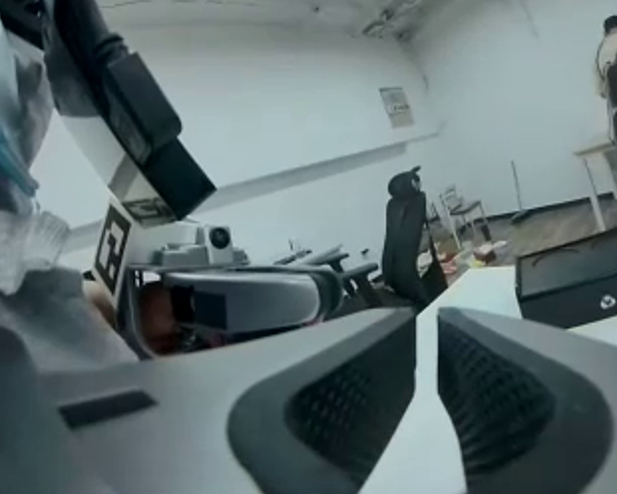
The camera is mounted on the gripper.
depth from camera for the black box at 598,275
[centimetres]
29 cm.
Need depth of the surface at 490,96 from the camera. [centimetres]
276 cm.
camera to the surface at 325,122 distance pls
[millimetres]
3001 mm.
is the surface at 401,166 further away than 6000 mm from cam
No.
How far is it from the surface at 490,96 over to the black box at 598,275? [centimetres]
350 cm.
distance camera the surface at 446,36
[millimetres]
2892 mm.
